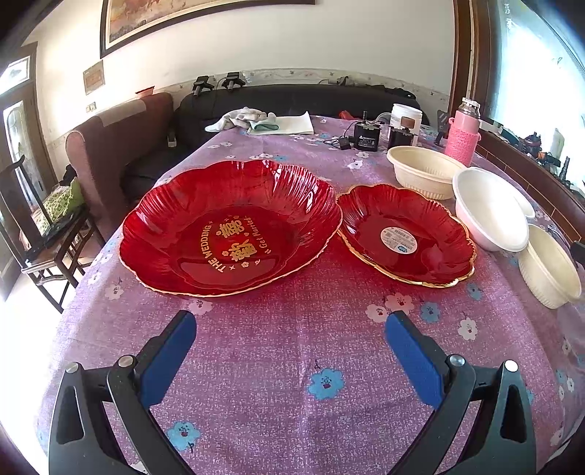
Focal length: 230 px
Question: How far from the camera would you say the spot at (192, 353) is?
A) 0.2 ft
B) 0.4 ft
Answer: B

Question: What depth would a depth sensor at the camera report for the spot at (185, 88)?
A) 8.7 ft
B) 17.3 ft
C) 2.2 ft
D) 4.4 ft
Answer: D

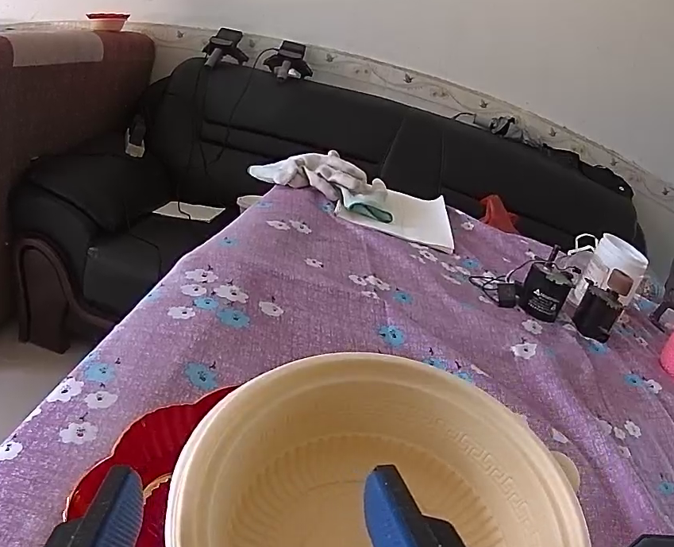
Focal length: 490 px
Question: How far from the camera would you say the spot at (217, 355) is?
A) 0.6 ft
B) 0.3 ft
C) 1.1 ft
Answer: C

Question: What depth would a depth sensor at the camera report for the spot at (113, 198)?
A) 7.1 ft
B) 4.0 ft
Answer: B

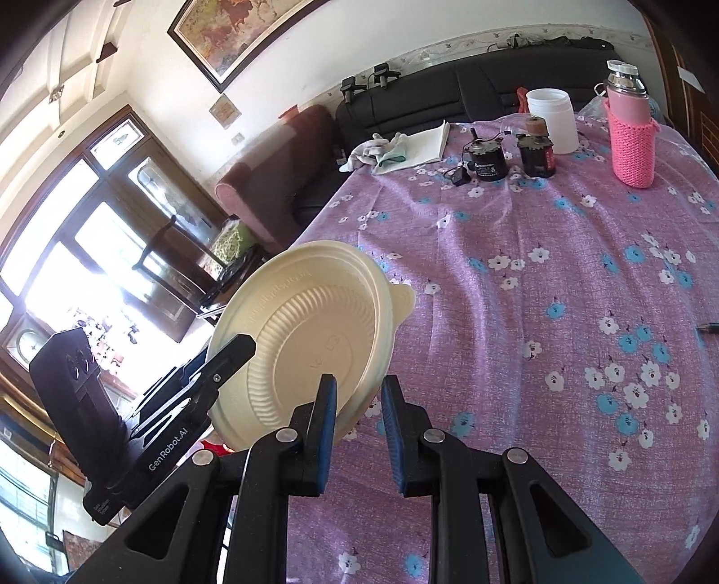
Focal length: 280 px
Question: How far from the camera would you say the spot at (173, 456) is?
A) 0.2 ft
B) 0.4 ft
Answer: B

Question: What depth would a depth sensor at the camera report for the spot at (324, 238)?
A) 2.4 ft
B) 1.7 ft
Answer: B

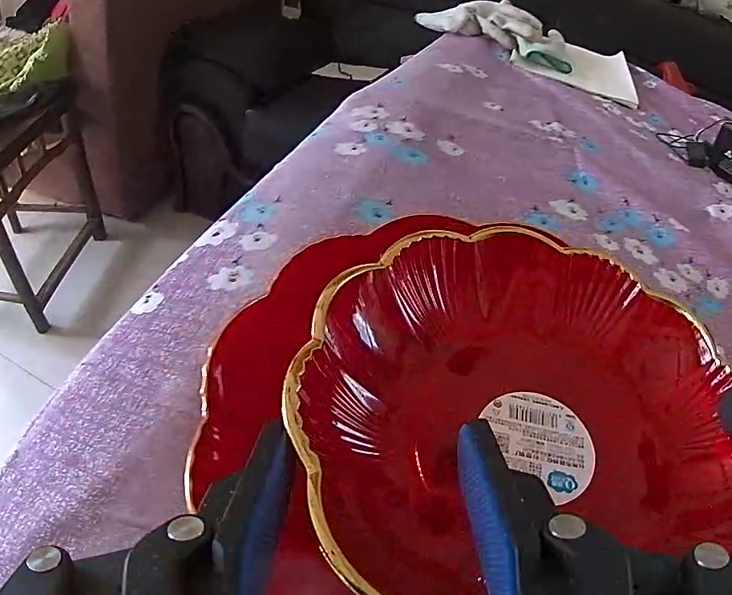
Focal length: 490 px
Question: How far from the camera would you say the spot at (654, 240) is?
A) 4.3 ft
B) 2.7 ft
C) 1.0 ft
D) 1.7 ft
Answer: C

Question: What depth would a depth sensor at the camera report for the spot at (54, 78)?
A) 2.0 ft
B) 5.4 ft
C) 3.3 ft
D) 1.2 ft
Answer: C

